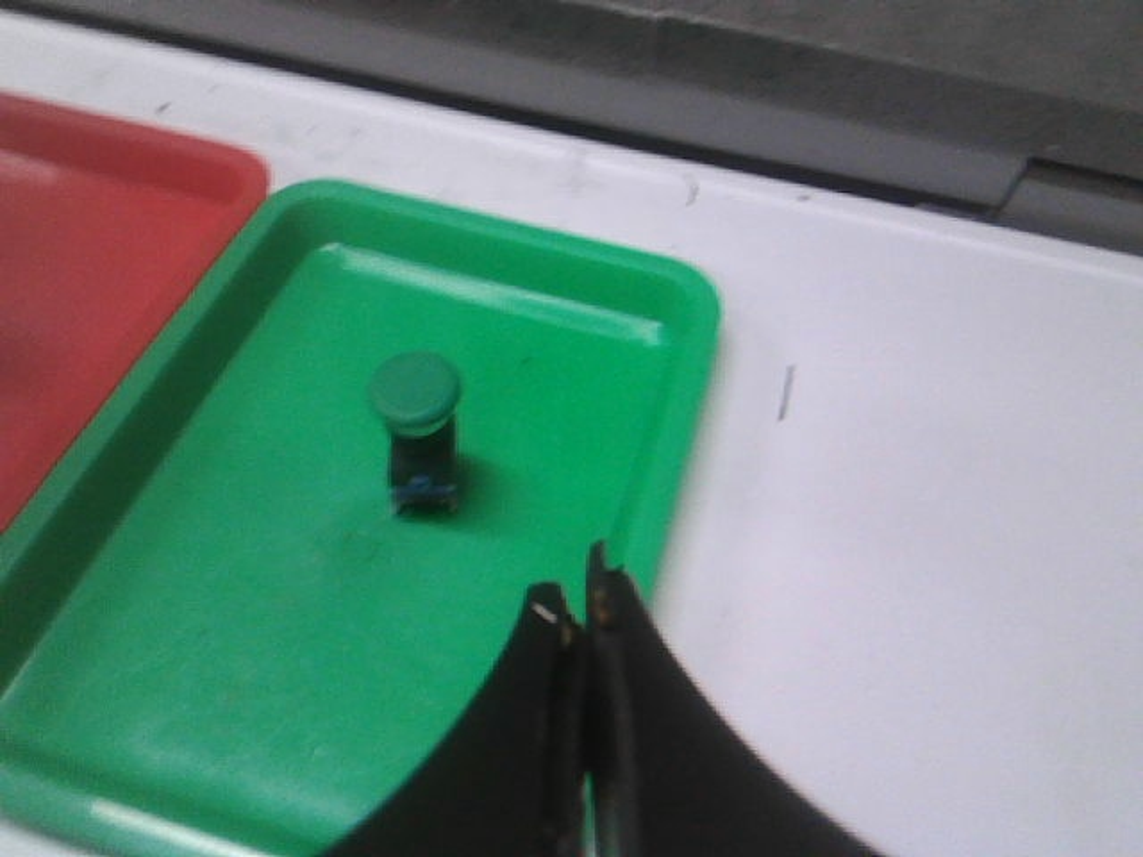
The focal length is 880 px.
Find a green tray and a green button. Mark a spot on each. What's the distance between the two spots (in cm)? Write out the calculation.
Green tray: pixel (240, 647), depth ≈ 36.3 cm
Green button: pixel (415, 388), depth ≈ 35.6 cm
Difference across the image ≈ 12.9 cm
Depth difference = 36.3 − 35.6 = 0.7 cm
Distance = √(difference across the image² + depth difference²) = √(12.9² + 0.7²) = 12.9 cm
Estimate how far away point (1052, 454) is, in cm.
44.8
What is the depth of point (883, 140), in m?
0.533
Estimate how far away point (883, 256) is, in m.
0.530
